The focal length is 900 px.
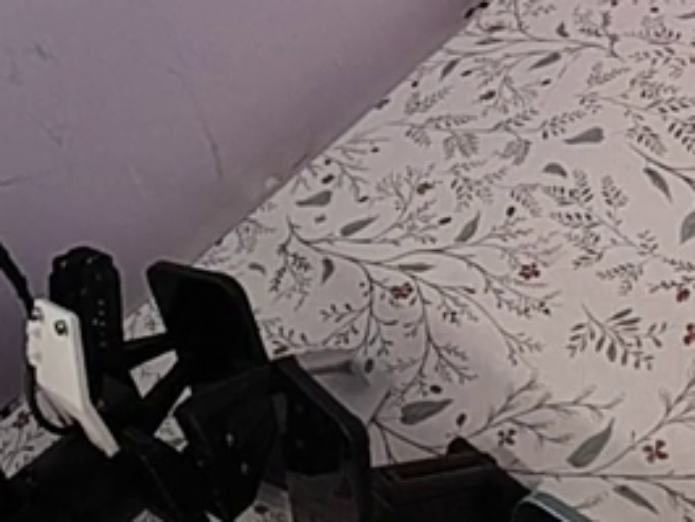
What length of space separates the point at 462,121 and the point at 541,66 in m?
0.086

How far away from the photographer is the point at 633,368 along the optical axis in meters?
0.498

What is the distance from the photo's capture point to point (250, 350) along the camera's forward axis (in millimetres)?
459

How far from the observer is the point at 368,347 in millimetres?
594

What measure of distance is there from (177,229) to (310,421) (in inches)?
18.42

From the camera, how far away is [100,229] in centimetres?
76.3

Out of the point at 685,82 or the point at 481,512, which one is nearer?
the point at 481,512

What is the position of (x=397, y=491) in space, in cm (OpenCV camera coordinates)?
(2.6, 10.9, 41.8)

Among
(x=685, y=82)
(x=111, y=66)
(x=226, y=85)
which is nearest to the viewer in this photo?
(x=685, y=82)

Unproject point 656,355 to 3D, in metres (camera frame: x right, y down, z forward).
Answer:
(0.179, 0.056, 0.496)

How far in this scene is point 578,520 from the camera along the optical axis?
0.974 feet

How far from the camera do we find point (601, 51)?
2.366 feet

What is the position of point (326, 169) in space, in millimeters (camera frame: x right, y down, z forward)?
(-18, -78, 764)

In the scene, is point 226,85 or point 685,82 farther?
point 226,85

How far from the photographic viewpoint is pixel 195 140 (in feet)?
2.596

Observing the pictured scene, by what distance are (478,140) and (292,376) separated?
1.243 ft

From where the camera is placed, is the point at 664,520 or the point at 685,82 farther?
the point at 685,82

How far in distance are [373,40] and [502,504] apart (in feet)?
1.786

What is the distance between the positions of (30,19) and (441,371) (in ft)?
1.367

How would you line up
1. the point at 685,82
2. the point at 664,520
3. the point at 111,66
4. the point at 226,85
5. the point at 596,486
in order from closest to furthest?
1. the point at 664,520
2. the point at 596,486
3. the point at 685,82
4. the point at 111,66
5. the point at 226,85

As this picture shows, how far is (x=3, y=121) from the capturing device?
67.5 cm

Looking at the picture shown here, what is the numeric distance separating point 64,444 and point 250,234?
348mm

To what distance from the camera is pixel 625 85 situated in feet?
2.226
